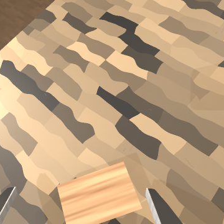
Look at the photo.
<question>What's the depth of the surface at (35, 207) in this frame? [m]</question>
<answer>~0.141m</answer>
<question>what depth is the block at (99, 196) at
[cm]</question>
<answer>~12.3cm</answer>
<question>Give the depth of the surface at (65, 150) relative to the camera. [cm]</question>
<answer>~15.8cm</answer>
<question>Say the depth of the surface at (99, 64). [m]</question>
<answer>~0.190m</answer>
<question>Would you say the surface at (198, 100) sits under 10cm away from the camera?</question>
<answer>No</answer>
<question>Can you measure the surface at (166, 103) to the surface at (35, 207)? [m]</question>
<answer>~0.146m</answer>
